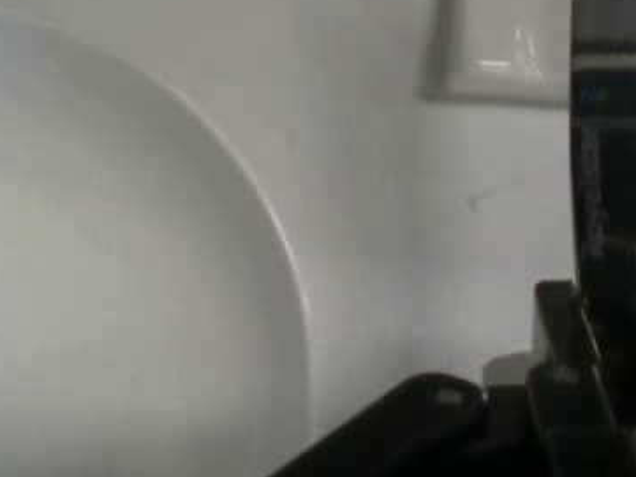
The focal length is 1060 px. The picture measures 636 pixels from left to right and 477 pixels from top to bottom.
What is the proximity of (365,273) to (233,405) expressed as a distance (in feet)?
0.151

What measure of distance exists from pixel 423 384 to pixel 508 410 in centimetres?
1.2

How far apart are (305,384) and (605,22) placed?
4.99 inches

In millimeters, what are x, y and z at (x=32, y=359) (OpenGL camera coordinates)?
(-69, -29, -272)

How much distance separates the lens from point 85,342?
0.892 feet

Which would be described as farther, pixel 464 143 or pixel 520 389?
pixel 464 143

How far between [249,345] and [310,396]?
21 mm

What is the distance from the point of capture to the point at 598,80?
16.3 centimetres

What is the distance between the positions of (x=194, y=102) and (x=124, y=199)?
3.1 cm

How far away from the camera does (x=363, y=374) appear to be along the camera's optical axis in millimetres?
275

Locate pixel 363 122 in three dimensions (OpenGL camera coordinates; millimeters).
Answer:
(12, 30, -275)

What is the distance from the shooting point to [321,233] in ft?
0.902

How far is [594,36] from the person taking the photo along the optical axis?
0.162 m

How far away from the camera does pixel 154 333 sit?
0.271 meters

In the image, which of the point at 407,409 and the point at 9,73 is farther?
the point at 9,73

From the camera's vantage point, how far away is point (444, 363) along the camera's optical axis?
0.274 meters

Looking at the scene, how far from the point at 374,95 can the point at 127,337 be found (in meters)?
0.087

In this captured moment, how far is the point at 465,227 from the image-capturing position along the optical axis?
274mm

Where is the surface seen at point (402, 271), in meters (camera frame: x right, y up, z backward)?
(0.022, -0.009, -0.274)

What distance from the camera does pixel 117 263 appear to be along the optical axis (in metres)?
0.272

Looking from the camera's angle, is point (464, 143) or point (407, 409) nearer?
point (407, 409)
